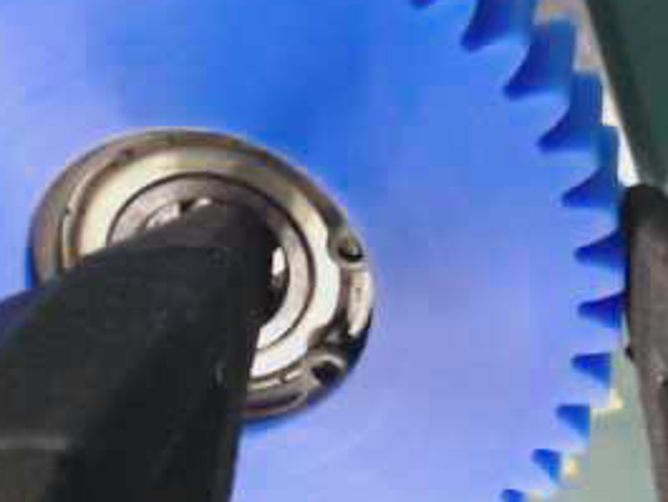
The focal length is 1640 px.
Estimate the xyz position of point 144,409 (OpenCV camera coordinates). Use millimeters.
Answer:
(-13, 11, 111)

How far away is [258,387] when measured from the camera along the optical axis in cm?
16.0

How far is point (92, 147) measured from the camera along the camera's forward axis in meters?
0.15

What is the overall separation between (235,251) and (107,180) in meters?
0.02

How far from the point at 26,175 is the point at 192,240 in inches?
0.94

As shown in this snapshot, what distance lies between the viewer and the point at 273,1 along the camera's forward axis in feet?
0.45

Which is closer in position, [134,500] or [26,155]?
[134,500]

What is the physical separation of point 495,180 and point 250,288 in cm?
2.3

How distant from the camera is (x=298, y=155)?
0.15 m

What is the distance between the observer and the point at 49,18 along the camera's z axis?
142mm

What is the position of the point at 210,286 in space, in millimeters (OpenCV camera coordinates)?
(-9, 3, 127)

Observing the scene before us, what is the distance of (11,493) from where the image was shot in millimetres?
89

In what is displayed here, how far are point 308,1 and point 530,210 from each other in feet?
0.09

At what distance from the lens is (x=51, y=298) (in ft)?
0.39

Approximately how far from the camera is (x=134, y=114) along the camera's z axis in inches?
5.74

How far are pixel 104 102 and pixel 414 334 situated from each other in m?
0.04

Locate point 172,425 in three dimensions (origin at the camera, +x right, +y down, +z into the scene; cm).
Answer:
(-1.1, 1.2, 11.9)

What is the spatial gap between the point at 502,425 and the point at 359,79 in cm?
3.8

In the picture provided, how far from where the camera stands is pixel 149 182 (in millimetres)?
153

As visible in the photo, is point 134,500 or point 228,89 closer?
point 134,500
